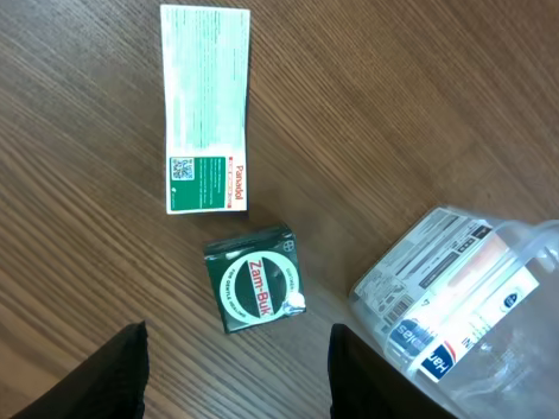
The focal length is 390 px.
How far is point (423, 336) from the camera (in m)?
0.256
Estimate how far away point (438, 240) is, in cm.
27.1
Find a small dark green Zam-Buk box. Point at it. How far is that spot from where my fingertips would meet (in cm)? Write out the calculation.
Where the fingertips would meet: at (237, 342), depth ≈ 9.5 cm
Small dark green Zam-Buk box: at (252, 262), depth ≈ 25.7 cm
Forward = object depth − fingertip depth = 25.7 − 9.5 = 16.2 cm
Right of the fingertips ≈ 0.8 cm
Down from the fingertips ≈ 0.4 cm
Straight-line distance = √(forward² + right² + down²) = √(16.2² + 0.8² + 0.4²) = 16.2 cm
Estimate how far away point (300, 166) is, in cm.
27.5
